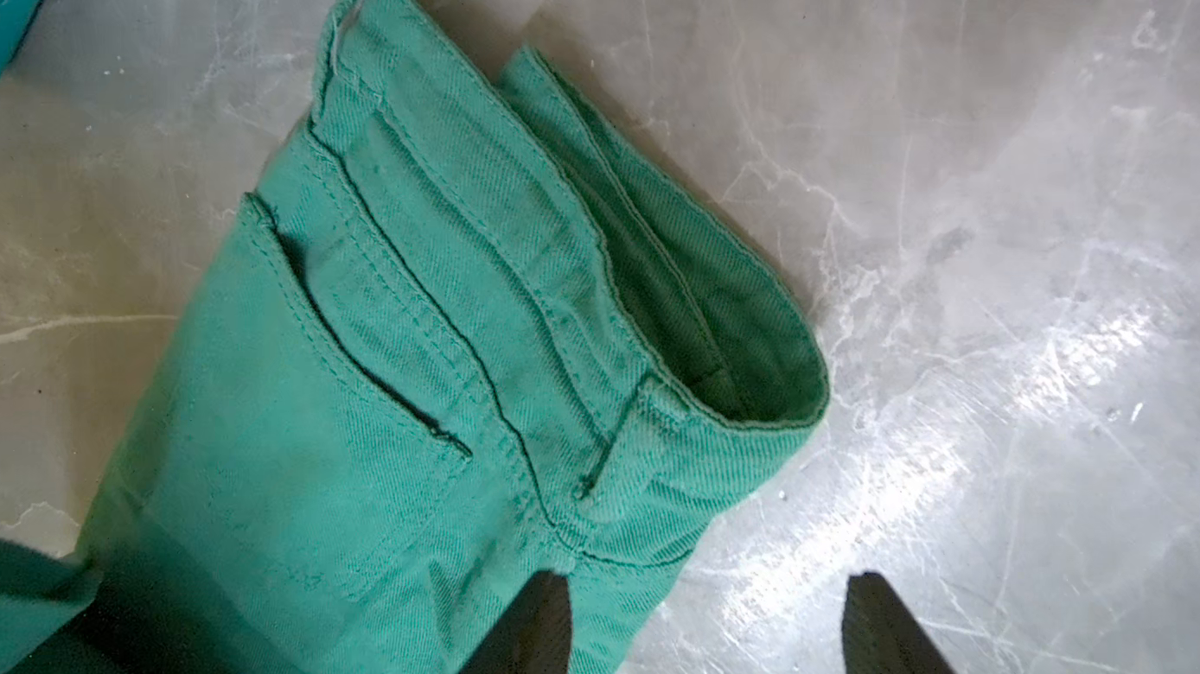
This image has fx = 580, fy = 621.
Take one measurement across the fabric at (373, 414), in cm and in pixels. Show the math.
Physical size ≈ 21.4 cm
Edge pixels: (205, 276), (637, 630)
Apparent size = √((637 - 205)² + (630 - 276)²) = 559 px
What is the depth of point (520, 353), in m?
0.182
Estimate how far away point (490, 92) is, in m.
0.170
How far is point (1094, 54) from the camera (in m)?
0.145
